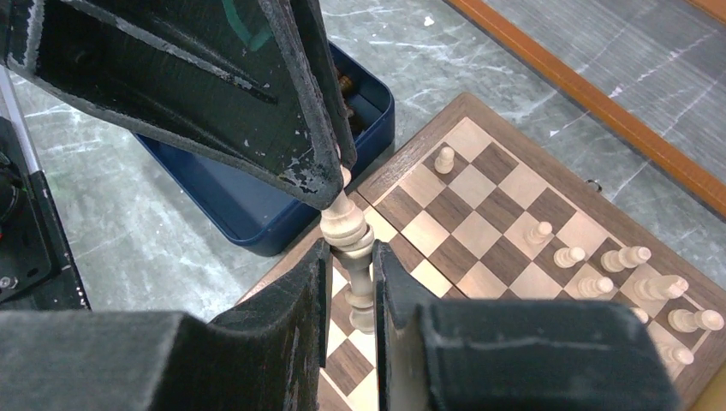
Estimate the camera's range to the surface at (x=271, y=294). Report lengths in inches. I'd say 3.6 inches.
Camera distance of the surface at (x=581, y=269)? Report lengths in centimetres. Roughly 29.5 centimetres.
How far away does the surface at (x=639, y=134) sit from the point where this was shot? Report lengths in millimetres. Estimated at 326 millimetres.
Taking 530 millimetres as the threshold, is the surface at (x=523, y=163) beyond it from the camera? No.
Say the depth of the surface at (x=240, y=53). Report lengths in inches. It's about 3.7 inches away.
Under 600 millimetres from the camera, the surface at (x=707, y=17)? Yes.
